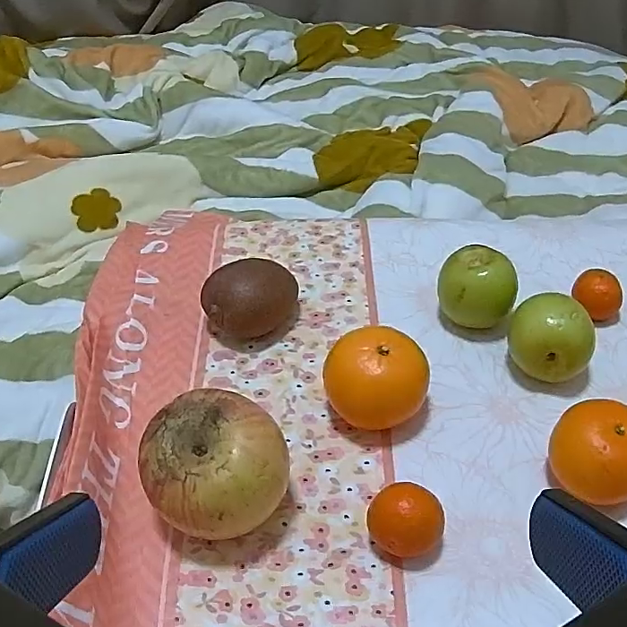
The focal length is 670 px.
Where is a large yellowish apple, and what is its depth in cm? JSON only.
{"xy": [215, 464], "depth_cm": 28.8}
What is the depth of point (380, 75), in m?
1.13
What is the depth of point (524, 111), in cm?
99.0
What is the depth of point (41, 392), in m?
0.64
